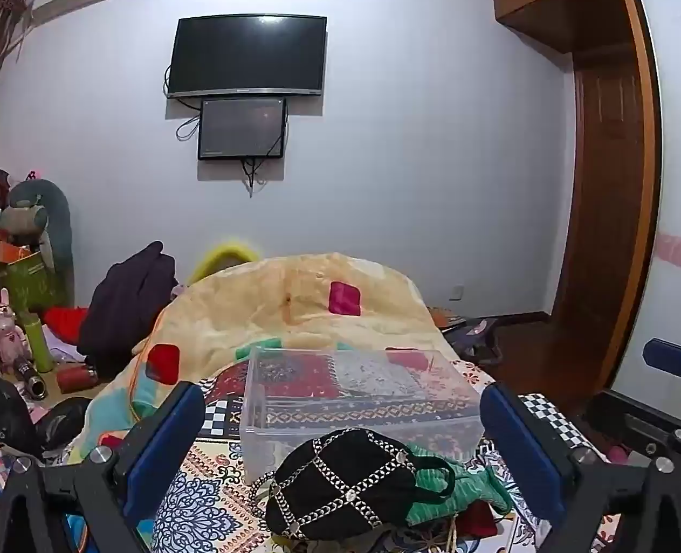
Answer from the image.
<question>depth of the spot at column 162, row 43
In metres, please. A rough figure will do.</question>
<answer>1.18 m</answer>
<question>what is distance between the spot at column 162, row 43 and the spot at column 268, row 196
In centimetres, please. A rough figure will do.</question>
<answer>103 cm</answer>
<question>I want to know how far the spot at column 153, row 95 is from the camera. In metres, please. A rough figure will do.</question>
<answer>1.26 m</answer>
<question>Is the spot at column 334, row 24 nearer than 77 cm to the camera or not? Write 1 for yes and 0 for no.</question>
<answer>0</answer>
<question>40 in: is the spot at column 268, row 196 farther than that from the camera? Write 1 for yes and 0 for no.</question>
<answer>1</answer>
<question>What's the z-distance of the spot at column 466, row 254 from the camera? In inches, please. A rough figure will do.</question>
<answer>74 in</answer>
